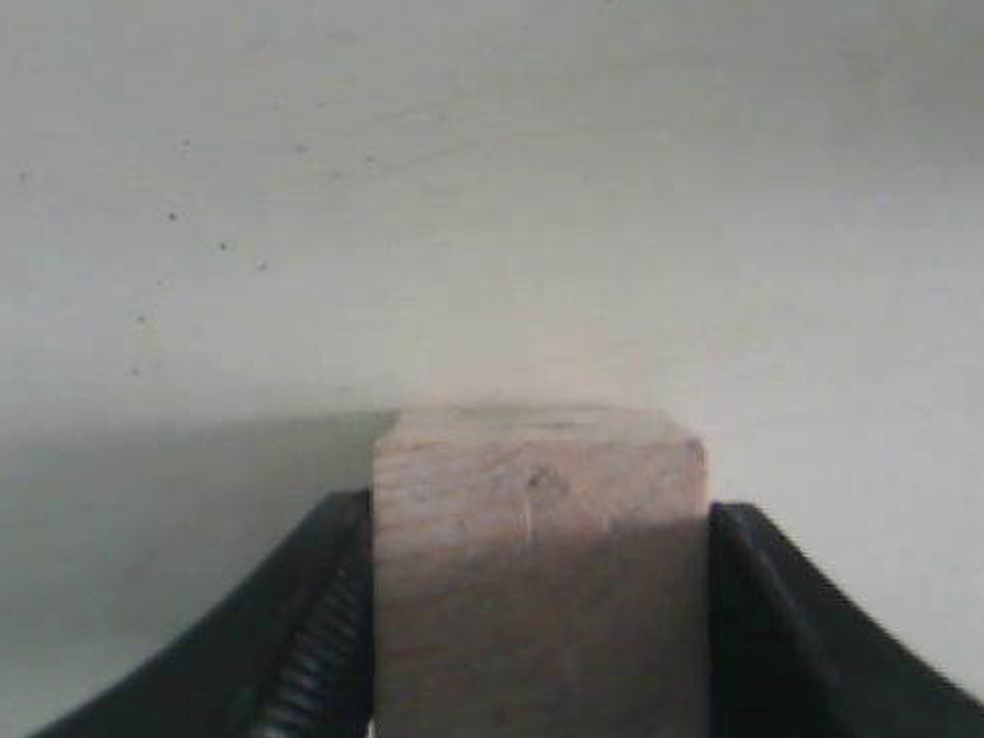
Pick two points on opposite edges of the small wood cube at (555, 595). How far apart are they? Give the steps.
True size ≈ 3.5 cm
Edges: (376, 597), (705, 594)
Size in pixels = √((705 − 376)² + (597 − 594)²) = 329 px
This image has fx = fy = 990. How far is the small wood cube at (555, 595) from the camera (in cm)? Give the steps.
Depth = focal length × true size ÷ size in pixels = 990 × 3.5 ÷ 329 = 10.5 cm
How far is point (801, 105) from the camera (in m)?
0.15
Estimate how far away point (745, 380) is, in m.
0.16
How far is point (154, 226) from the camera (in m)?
0.14
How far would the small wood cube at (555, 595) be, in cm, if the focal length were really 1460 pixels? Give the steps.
Depth = focal length × true size ÷ size in pixels = 1460 × 3.5 ÷ 329 = 15.5 cm
